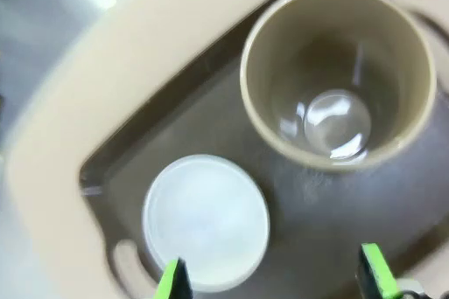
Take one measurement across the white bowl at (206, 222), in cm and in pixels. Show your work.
Actual size ≈ 12.3 cm
Edges: (150, 186), (263, 257)
Size in the image = √((263 - 150)² + (257 - 186)²) = 133 px
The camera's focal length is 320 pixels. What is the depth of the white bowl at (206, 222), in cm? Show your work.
Distance from the camera = focal length × actual size / size in the image = 320 × 12.3 / 133 = 29.6 cm
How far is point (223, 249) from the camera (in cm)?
27.8
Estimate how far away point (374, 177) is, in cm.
27.4
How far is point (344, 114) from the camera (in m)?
0.274
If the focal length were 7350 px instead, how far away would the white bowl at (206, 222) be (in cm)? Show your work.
Distance from the camera = focal length × actual size / size in the image = 7350 × 12.3 / 133 = 679.7 cm
